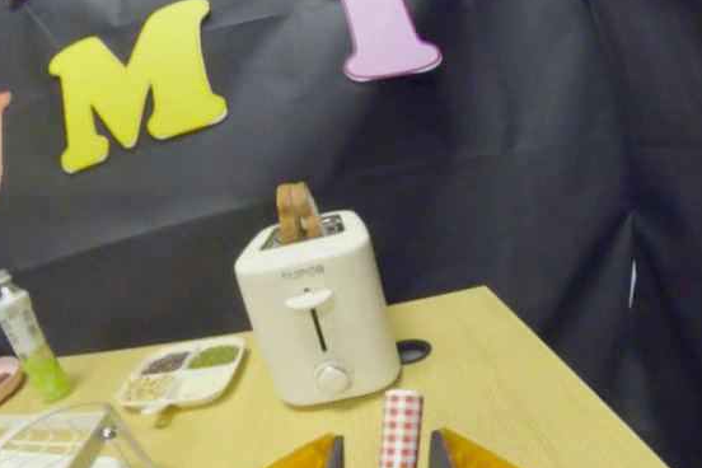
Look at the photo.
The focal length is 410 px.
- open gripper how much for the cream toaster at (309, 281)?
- 11.3 centimetres
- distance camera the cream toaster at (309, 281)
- 31.6 centimetres
